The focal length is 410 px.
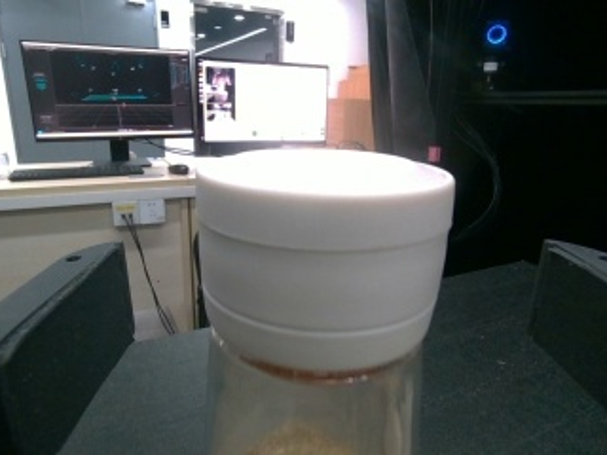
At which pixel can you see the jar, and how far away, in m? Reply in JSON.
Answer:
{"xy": [323, 285], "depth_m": 0.085}

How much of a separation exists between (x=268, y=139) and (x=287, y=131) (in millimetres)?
95

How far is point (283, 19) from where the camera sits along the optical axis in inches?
142.75

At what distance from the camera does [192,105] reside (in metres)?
1.713

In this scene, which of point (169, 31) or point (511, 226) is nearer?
point (511, 226)

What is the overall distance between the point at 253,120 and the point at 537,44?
106.3cm

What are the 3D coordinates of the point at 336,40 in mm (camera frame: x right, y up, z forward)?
(313, 1787, 3955)

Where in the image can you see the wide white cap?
(323, 239)

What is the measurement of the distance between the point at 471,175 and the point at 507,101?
0.311 m

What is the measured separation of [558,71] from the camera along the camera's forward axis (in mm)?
1234

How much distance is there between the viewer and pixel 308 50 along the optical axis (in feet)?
12.638

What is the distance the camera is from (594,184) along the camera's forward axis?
1225 mm

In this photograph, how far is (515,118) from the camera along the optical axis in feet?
4.661

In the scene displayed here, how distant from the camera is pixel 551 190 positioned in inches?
53.06

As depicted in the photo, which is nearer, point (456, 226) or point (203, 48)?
point (456, 226)

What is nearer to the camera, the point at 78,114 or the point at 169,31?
the point at 78,114

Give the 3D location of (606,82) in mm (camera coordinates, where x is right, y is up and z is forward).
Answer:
(802, 386, 1120)

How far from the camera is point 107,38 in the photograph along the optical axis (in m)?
3.104

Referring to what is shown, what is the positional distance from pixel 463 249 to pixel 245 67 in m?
1.139
